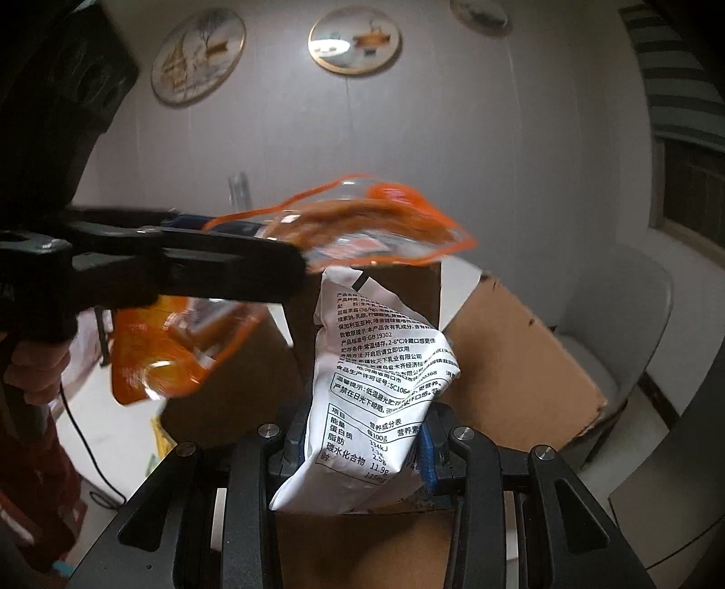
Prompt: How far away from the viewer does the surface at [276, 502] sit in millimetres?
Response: About 61 millimeters.

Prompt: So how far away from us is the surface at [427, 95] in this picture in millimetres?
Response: About 938 millimeters.

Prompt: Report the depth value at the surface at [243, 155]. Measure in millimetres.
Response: About 1080 millimeters.

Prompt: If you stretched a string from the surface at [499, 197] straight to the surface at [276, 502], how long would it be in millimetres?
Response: About 1412 millimeters.

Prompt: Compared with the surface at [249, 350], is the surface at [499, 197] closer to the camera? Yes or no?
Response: No.

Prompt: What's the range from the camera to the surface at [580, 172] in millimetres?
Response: About 1022 millimeters.

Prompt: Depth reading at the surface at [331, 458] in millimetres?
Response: About 73 millimeters.

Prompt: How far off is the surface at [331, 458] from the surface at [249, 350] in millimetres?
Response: About 133 millimeters.

